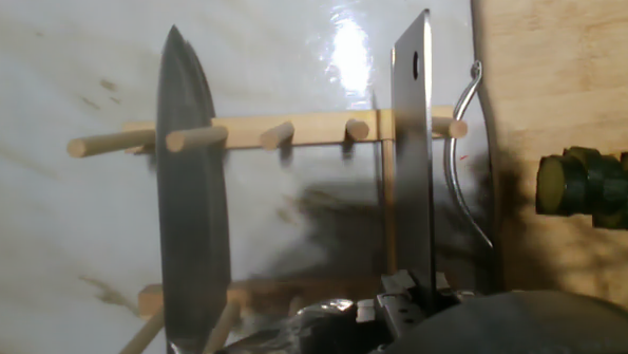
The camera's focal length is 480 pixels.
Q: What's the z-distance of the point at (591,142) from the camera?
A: 11.8 in
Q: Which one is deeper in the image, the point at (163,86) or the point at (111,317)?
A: the point at (111,317)
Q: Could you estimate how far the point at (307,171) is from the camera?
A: 12.8 in
